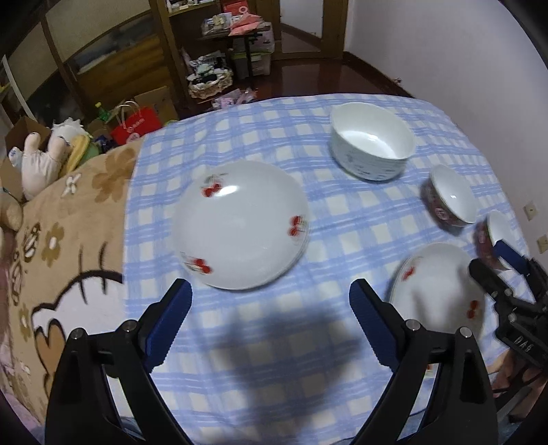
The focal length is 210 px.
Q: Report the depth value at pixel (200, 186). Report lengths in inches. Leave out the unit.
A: 12.0
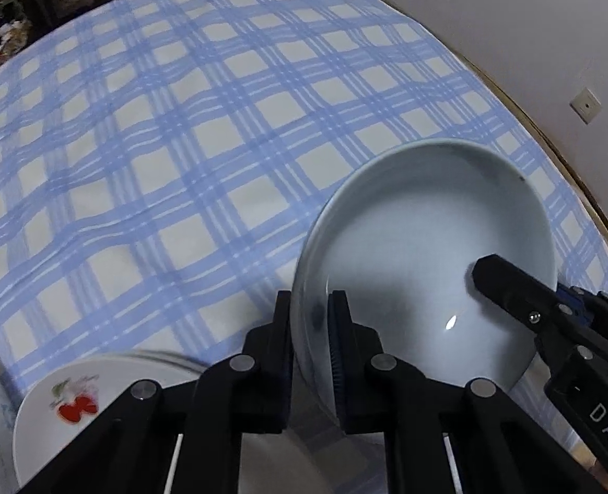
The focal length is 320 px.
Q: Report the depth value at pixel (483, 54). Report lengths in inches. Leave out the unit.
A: 31.4
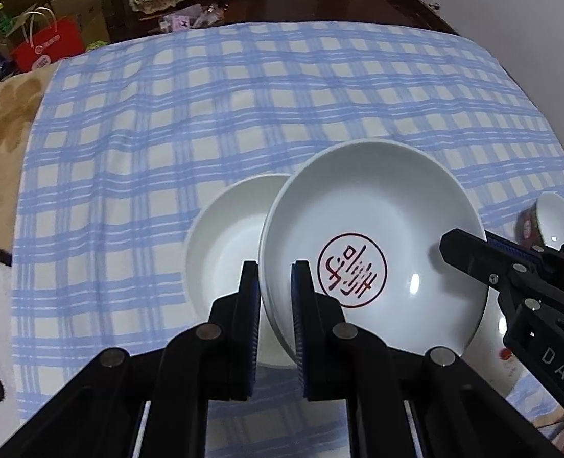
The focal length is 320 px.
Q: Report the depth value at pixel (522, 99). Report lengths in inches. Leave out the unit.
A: 17.8
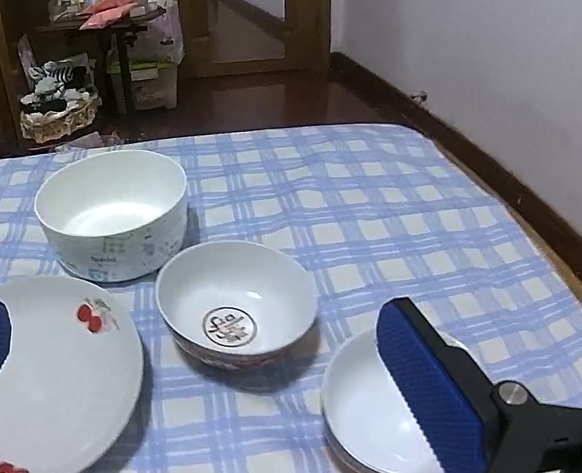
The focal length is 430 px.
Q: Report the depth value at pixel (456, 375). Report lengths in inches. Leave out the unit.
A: 3.3
